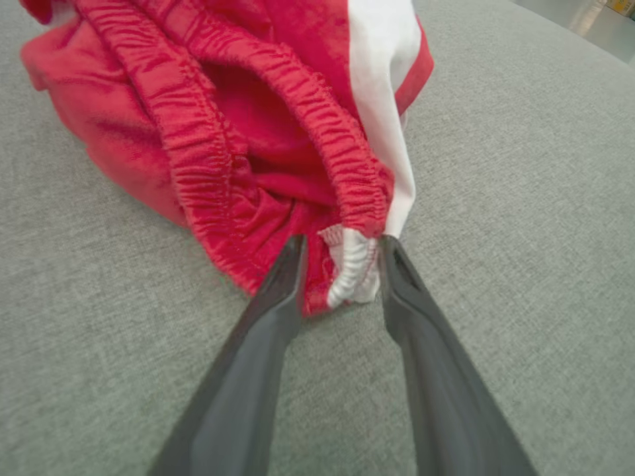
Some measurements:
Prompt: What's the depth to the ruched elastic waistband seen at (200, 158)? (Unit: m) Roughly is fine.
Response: It's about 0.10 meters away.

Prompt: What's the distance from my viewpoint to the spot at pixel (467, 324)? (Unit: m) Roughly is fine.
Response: Depth: 0.11 meters.

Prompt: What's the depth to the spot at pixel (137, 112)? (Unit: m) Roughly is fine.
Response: Approximately 0.09 meters.

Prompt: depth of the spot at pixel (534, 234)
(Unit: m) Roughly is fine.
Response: I'd say 0.15 meters.

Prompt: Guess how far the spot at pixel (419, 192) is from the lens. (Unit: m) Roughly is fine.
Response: 0.14 meters.

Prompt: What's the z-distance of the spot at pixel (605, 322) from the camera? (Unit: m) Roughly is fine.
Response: Somewhere near 0.13 meters.

